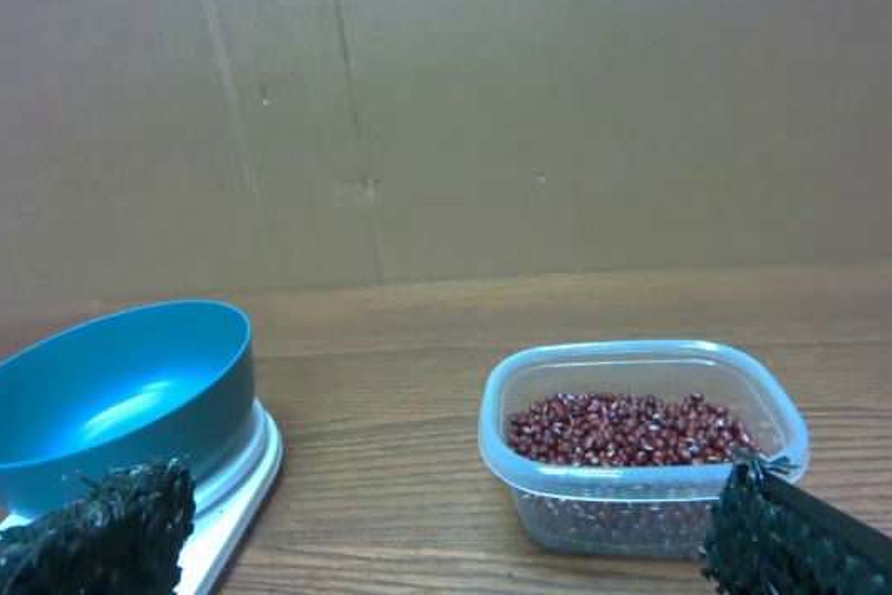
Query: Give me the in-plane correction for aiming the gripper at the white scale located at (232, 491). In centimeters, please. Answer in a sentence.
Result: To face the white scale head-on, the hand should translate 13.9 cm left and 17.6 cm down.
Query: Left or right: where is the blue bowl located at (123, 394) relative to the jaws? Answer in a sentence.
Result: Aligning the TCP with the blue bowl requires a shift to the left.
Query: How far must you still advance to be level with the blue bowl? In centimeters, please. Answer in a sentence.
Result: Only counting the approach direction, the blue bowl is forward of the fingertip plane by 24.9 cm.
